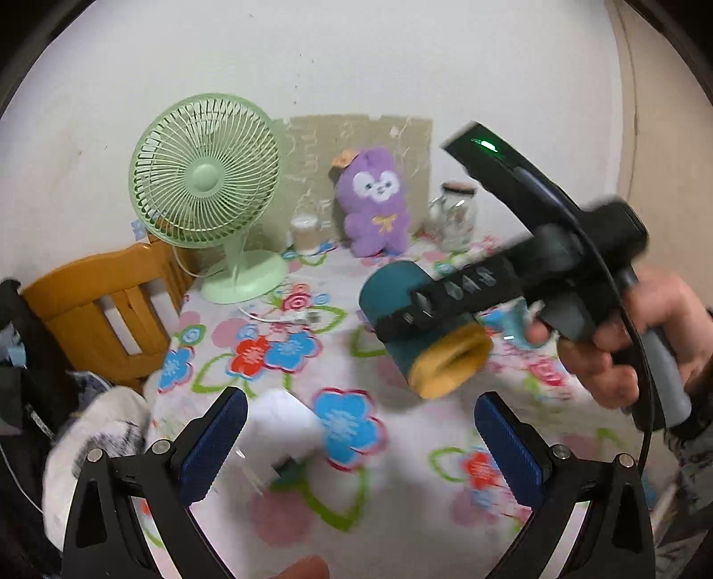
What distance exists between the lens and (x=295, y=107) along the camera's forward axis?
0.410m

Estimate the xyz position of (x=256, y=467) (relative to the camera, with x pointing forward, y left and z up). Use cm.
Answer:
(16.4, 7.4, -11.3)

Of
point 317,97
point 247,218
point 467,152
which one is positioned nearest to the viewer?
point 467,152

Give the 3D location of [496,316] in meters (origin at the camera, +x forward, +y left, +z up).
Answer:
(0.366, -0.201, -0.009)

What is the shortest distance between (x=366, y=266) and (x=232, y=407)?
428 mm

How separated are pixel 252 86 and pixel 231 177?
26.7 centimetres

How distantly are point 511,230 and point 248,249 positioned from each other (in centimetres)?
75.2

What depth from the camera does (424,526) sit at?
0.164 m

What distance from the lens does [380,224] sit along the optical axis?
49.9 centimetres

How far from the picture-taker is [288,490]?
19.3 cm

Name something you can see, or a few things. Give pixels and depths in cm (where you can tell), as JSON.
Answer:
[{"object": "cup", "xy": [401, 302]}, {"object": "purple plush toy", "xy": [377, 201], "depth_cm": 48.3}, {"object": "green desk fan", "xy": [209, 191], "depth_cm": 27.7}, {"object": "glass jar", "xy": [454, 213]}, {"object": "cotton-swab tub", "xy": [305, 233], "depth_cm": 52.2}, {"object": "wooden chair", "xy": [106, 306]}]

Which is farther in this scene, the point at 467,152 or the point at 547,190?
the point at 467,152

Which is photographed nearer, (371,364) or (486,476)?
(486,476)

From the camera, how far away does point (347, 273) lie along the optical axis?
48.4 centimetres

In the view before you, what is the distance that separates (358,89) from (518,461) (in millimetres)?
608

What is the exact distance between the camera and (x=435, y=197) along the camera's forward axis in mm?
614

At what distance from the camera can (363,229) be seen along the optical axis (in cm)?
50.2

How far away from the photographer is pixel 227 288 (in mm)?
423
